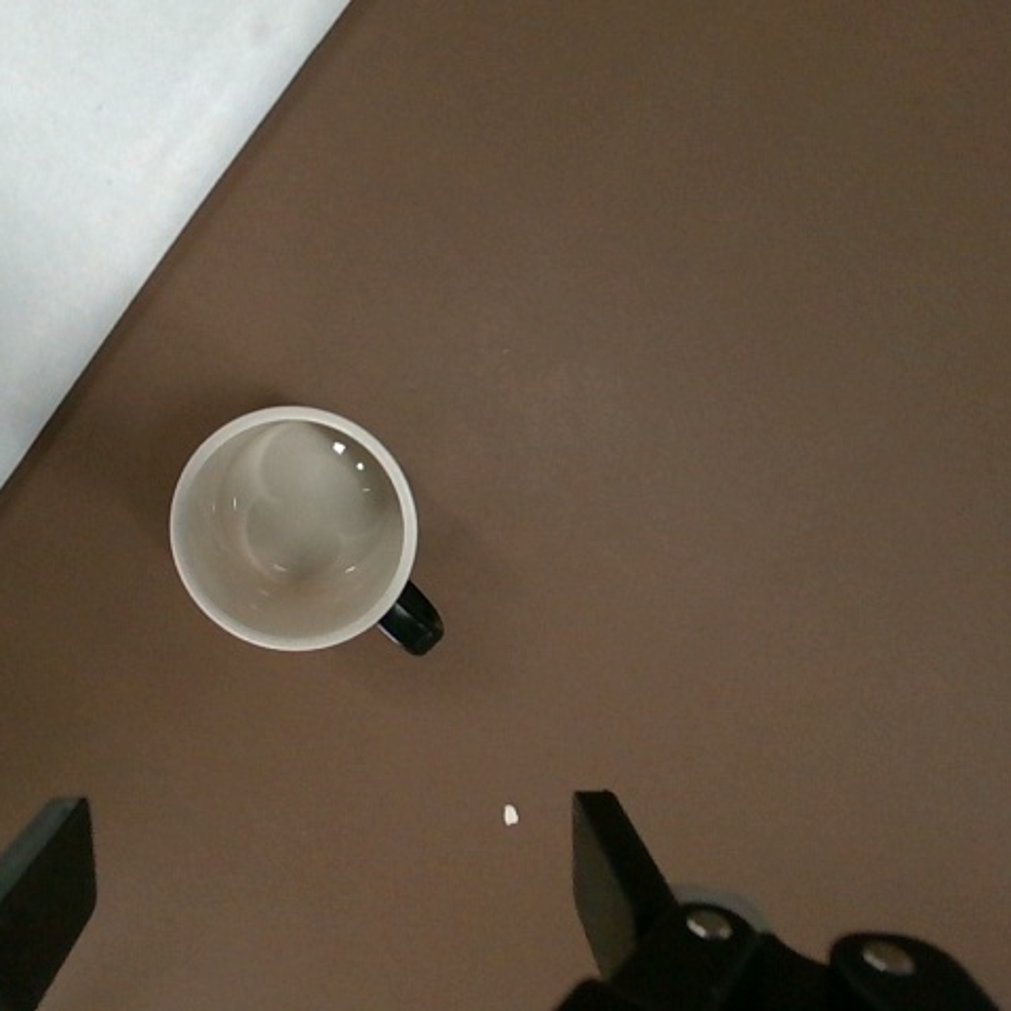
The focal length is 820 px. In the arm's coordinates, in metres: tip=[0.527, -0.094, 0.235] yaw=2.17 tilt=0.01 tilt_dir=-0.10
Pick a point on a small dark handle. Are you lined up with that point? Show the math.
Small dark handle: at (413, 622)
Going straight down, the gripper lands at: (358, 616)
Gap right in the image: about 0.023 m
Gap up in the image: about -0.007 m
Image right, in the arm's axes = (cos(yaw), sin(yaw)) = (cos(2.17), sin(2.17)) = (-0.564, 0.826)
Image up, in the arm's axes = (-sin(yaw), cos(yaw)) = (-0.826, -0.564)
Move = gap right * image right + gap up * image up = 0.023 * (-0.564, 0.826) + (-0.007) * (-0.826, -0.564) = (-0.007, 0.023) m
Goal = tip + move = (0.527, -0.094) + (-0.007, 0.023) = (0.520, -0.071) m
Distance to move = sqrt((-0.007)^2 + 0.023^2) = 0.024 m
Lined up (within 0.02 m)? 0.024 >= 0.02, so no
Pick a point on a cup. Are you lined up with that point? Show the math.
Cup: at (291, 525)
Going straight down, the gripper lands at: (358, 616)
Gap right in the image: about -0.033 m
Gap up in the image: about 0.024 m
Image right, in the arm's axes = (cos(yaw), sin(yaw)) = (cos(2.17), sin(2.17)) = (-0.564, 0.826)
Image up, in the arm's axes = (-sin(yaw), cos(yaw)) = (-0.826, -0.564)
Move = gap right * image right + gap up * image up = -0.033 * (-0.564, 0.826) + 0.024 * (-0.826, -0.564) = (-0.001, -0.041) m
Goal = tip + move = (0.527, -0.094) + (-0.001, -0.041) = (0.526, -0.135) m
Distance to move = sqrt((-0.001)^2 + (-0.041)^2) = 0.041 m
Lined up (within 0.02 m)? 0.041 >= 0.02, so no
